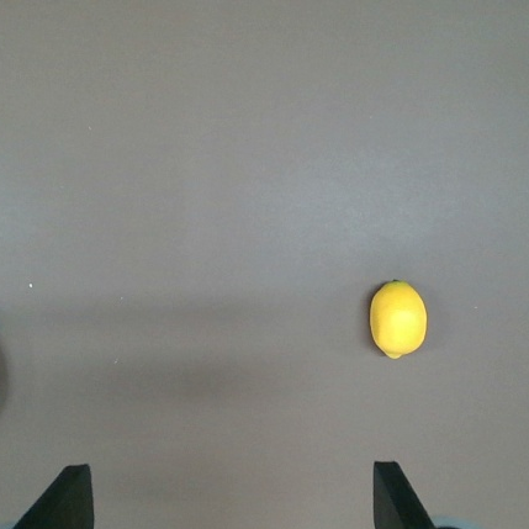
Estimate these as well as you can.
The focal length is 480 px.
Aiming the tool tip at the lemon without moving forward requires seventeen centimetres right and one centimetre up.
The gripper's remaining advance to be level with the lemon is thirty-eight centimetres.
